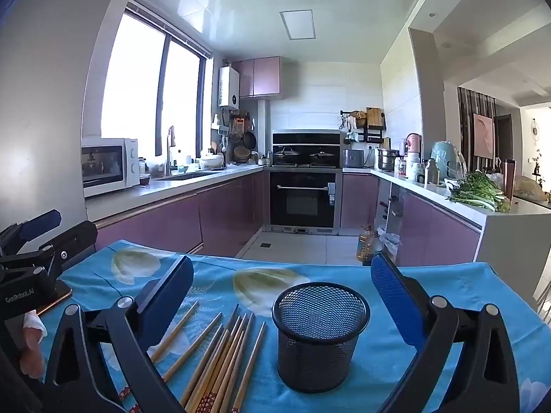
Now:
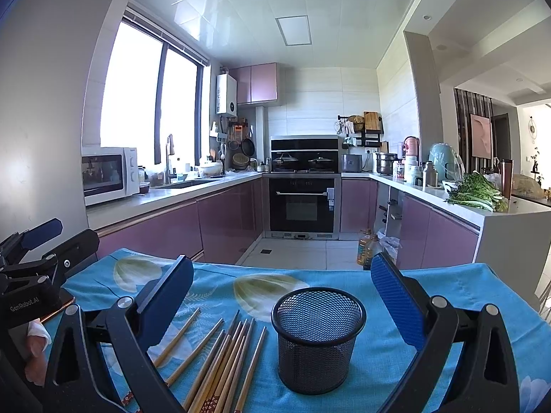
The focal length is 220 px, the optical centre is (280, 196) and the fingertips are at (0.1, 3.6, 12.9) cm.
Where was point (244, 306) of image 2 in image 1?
[243, 301]
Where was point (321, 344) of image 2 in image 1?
[323, 341]
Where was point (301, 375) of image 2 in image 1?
[302, 373]
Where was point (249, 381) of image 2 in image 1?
[247, 378]
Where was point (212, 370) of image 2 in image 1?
[210, 366]
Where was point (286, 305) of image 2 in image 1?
[287, 300]
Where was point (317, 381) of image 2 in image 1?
[318, 379]
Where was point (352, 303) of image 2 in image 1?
[355, 299]
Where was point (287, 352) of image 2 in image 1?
[288, 350]
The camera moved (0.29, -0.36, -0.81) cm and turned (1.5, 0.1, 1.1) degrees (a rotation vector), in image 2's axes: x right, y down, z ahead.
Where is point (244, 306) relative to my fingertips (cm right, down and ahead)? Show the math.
Match in image 1: (243, 301)
Lens distortion: too large to triangulate
Depth by eye ≈ 32.6 cm
Right of the camera ≈ -5.9 cm
Down from the camera ≈ 18.1 cm
Offset = (right, down, depth) − fingertips = (-5.9, 18.1, 32.6) − (0.1, 3.6, 12.9) = (-6.0, 14.5, 19.7) cm
Would the fingertips close on that exact spot? no
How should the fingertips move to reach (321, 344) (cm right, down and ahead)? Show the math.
Match in image 1: (323, 341)
Lens distortion: too large to triangulate
Depth by eye ≈ 14.3 cm
Right of the camera ≈ 3.2 cm
Down from the camera ≈ 11.7 cm
Offset = (right, down, depth) − fingertips = (3.2, 11.7, 14.3) − (0.1, 3.6, 12.9) = (3.1, 8.1, 1.4) cm
Would the fingertips close on that exact spot? no
